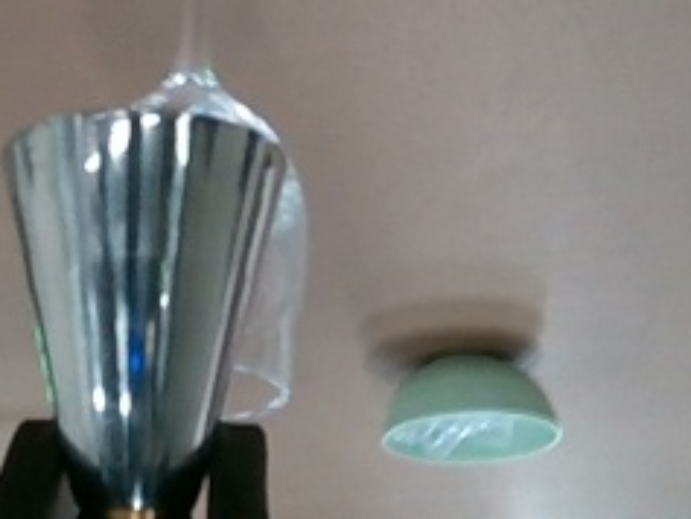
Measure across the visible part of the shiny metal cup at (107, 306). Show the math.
Real size ~ 4.4 cm
Endpoints: (72, 450), (157, 111)
Size in pixels = sqrt((157 - 72)**2 + (450 - 111)**2) = 349 px
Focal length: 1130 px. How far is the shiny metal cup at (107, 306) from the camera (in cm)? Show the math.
Depth = focal length * real size / size in pixels = 1130 * 4.4 / 349 = 14.2 cm
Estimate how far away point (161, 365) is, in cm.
13.9
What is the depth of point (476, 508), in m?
1.297
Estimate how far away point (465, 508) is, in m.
1.298
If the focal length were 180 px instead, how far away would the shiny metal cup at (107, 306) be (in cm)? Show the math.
Depth = focal length * real size / size in pixels = 180 * 4.4 / 349 = 2.3 cm
